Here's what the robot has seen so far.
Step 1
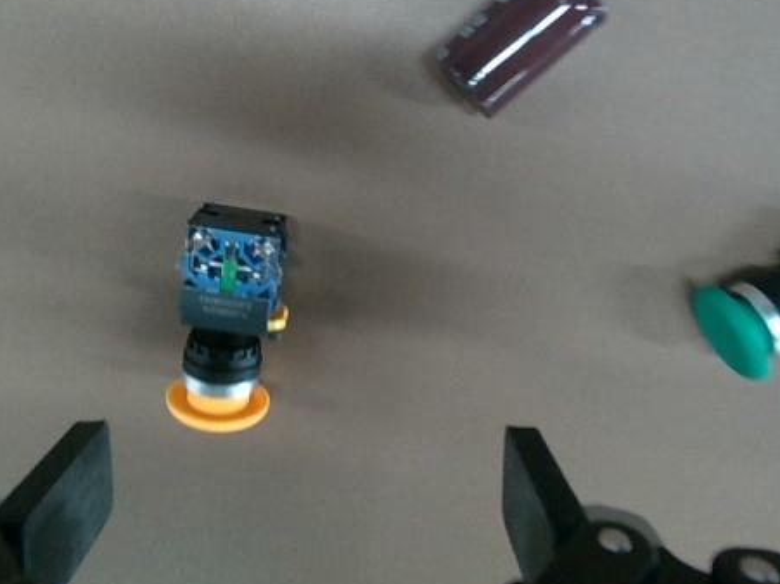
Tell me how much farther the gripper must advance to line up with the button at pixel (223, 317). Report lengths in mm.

~73 millimetres

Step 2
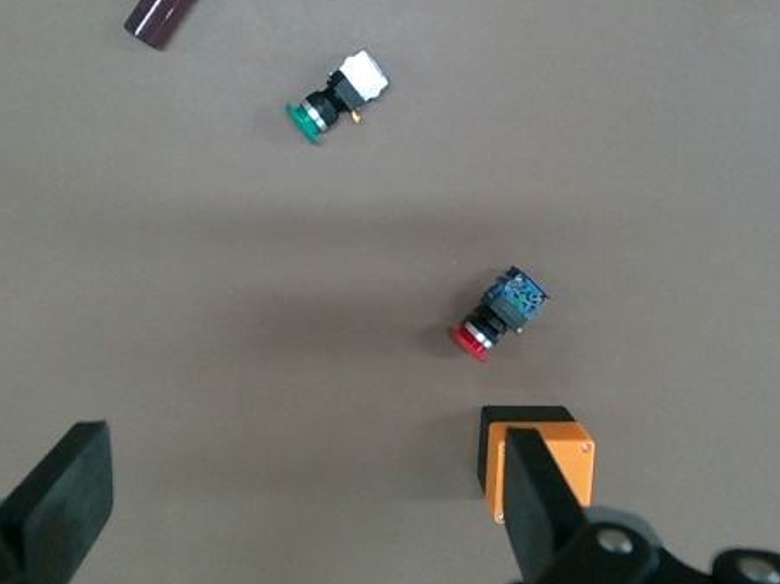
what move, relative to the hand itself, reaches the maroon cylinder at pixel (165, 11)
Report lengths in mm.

131 millimetres left, 160 millimetres up, 363 millimetres forward

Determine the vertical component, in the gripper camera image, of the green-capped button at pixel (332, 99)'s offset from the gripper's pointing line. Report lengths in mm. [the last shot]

94 millimetres up

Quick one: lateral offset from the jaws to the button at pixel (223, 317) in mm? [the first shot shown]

35 millimetres left

